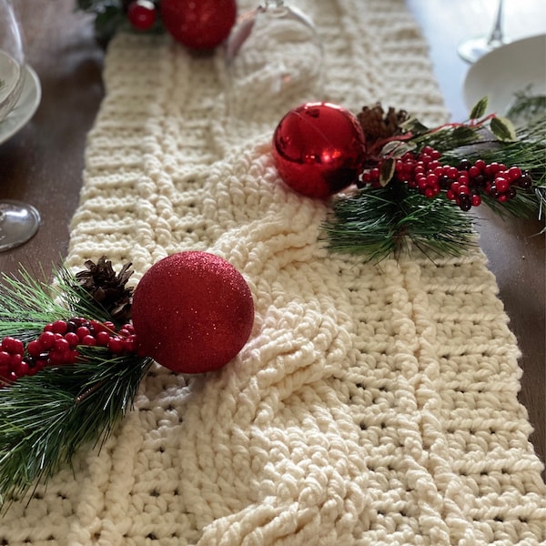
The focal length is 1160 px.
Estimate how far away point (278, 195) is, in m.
0.898
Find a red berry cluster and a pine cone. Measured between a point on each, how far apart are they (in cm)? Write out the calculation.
Red berry cluster: pixel (453, 177), depth ≈ 86.1 cm
Pine cone: pixel (108, 288), depth ≈ 81.4 cm
Difference across the image ≈ 26.3 cm
Depth difference = 86.1 - 81.4 = 4.7 cm
Total distance = sqrt(difference across the image^2 + depth difference^2) = sqrt(26.3^2 + 4.7^2) = 26.7 cm
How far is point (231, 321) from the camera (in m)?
0.774
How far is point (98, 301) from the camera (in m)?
0.805
